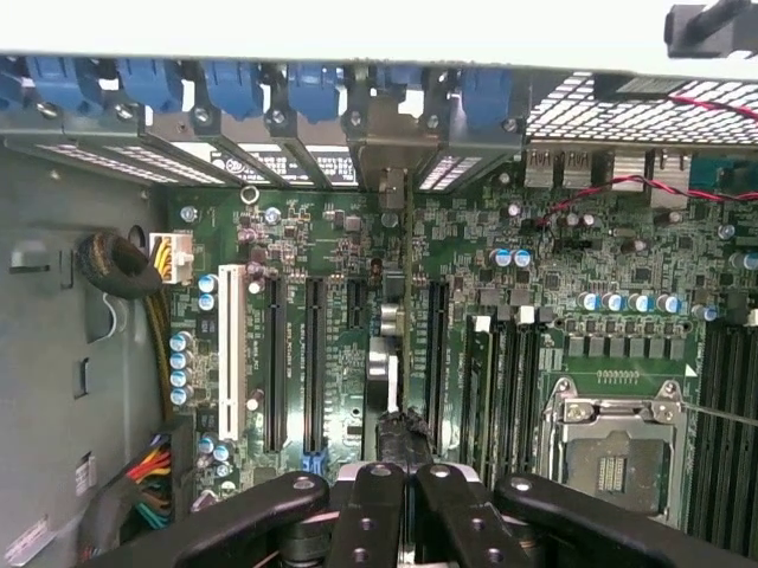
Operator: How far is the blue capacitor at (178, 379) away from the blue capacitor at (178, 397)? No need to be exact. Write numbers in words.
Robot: Ten millimetres
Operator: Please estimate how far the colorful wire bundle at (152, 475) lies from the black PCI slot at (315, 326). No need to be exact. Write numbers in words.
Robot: One hundred fifteen millimetres
